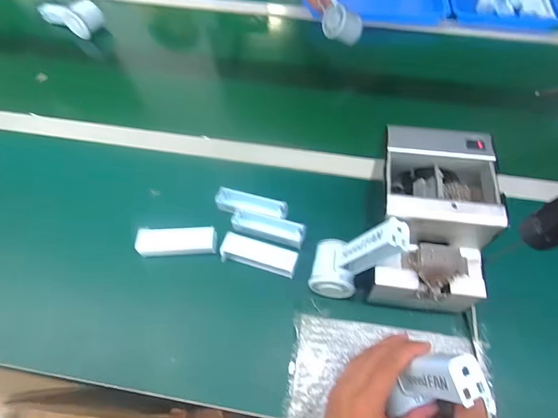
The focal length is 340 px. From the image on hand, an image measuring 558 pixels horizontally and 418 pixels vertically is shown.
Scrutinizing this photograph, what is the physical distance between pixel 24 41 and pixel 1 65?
0.17 m

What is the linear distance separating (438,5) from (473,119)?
297mm

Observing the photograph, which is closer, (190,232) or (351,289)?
(351,289)

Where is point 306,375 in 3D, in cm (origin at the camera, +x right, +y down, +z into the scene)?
(3.3, 19.6, 39.8)

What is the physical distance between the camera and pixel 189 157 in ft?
1.84

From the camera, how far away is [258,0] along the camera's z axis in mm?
917

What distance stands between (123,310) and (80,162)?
9.74 inches

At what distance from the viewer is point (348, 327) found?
1.373 feet

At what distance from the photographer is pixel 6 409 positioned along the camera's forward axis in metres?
0.31

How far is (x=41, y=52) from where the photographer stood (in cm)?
183.7

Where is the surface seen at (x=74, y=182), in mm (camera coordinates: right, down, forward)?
(-323, -43, 570)

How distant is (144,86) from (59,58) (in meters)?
0.53

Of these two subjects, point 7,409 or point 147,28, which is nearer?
point 7,409

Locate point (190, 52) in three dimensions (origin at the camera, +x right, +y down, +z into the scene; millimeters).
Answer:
(-523, -939, 2087)

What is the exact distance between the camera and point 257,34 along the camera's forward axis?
45.21 inches

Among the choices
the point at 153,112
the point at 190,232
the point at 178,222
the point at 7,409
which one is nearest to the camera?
the point at 7,409

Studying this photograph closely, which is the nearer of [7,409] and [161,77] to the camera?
[7,409]

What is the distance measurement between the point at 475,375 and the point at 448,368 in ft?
0.07

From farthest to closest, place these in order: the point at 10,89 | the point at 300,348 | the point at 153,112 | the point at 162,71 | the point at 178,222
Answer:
the point at 153,112
the point at 162,71
the point at 10,89
the point at 178,222
the point at 300,348

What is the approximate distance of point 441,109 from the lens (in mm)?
829

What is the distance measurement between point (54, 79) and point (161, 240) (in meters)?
1.99

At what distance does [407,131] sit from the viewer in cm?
44.0

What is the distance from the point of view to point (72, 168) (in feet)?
1.88
